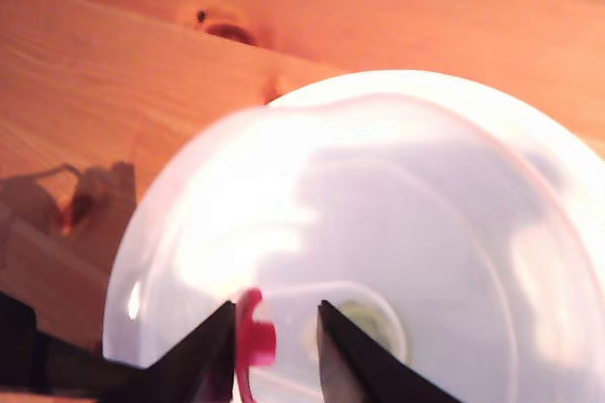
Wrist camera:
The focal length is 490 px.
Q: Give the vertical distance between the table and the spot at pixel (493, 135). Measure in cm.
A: 1.6 centimetres
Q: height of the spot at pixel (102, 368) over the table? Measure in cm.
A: 9.4 centimetres
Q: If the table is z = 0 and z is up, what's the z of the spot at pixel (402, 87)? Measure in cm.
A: 1.7 centimetres
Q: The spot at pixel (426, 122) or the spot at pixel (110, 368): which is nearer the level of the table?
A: The spot at pixel (426, 122)
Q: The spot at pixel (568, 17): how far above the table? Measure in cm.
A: 0.0 centimetres
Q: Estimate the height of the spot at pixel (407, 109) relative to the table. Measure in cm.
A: 1.6 centimetres
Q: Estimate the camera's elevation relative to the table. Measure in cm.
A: 20.0 centimetres
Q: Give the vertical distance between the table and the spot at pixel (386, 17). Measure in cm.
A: 0.0 centimetres
